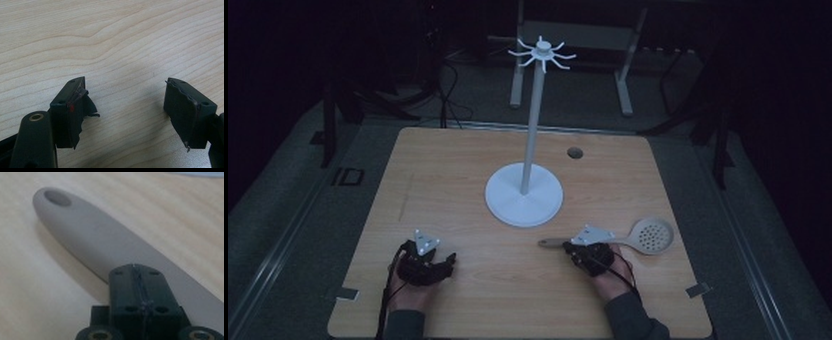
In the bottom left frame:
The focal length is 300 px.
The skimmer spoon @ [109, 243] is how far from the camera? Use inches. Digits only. 4.3
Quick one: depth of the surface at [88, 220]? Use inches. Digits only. 4.7
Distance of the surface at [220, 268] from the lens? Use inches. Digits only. 5.3
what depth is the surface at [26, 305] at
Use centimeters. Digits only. 11.5
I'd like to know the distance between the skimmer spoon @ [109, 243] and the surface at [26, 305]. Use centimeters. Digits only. 4.1
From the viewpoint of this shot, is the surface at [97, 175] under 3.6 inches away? No
